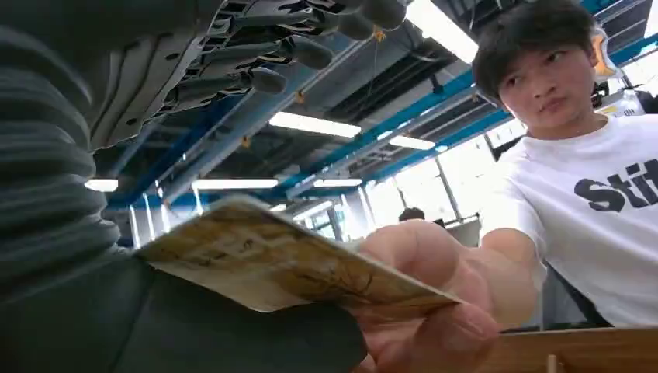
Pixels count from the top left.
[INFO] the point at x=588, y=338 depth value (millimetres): 175
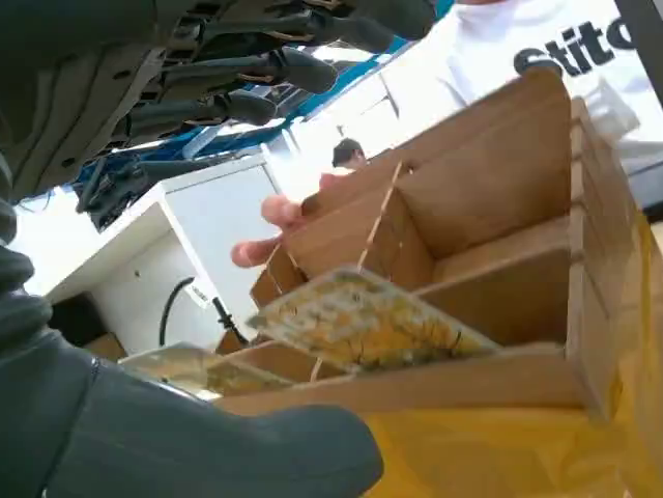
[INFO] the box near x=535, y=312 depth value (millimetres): 142
